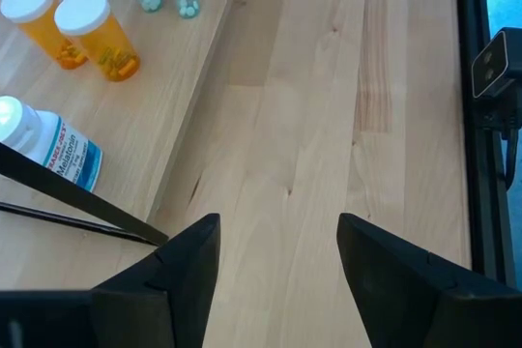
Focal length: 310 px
How far left/right must the TCP travel to sit in line with the small white-capped white medicine bottle at (32, 130)?
15.0 centimeters to the left
Compute the distance along the gripper's forward axis from the finger tips to the small white-capped white medicine bottle at (32, 130).
roughly 10.0 centimeters
Vertically, in the gripper's view, how far is the small white-capped white medicine bottle at (32, 130) from the jaws' center line?
1.5 centimeters up
